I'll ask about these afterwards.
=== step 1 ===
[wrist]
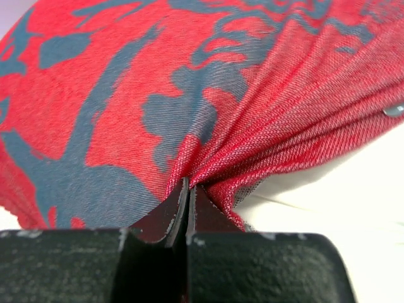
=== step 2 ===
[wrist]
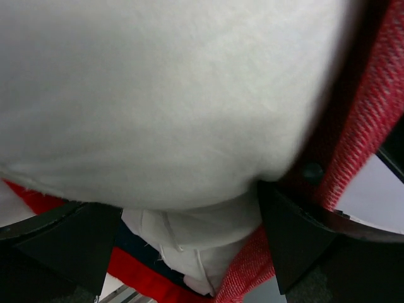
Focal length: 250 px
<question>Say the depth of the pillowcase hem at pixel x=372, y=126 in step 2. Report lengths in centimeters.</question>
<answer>8.8 cm or so.</answer>
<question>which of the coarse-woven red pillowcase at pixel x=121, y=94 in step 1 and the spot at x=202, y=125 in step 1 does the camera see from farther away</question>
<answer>It's the coarse-woven red pillowcase at pixel x=121, y=94 in step 1.</answer>
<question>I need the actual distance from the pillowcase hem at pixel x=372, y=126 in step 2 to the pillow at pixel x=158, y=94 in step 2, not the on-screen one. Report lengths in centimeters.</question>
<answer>The distance is about 7.7 cm.</answer>
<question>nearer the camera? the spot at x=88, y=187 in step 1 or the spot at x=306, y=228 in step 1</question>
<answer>The spot at x=306, y=228 in step 1, I think.</answer>
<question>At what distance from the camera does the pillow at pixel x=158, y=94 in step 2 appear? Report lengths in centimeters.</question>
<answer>That's 8.8 cm.</answer>
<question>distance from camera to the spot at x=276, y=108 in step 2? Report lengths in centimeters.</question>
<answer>Roughly 9.8 cm from the viewpoint.</answer>
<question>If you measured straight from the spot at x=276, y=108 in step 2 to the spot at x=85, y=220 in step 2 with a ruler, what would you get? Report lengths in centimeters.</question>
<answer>Around 8.8 cm.</answer>
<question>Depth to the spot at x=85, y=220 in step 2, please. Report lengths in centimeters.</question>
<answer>It's 9.9 cm away.</answer>
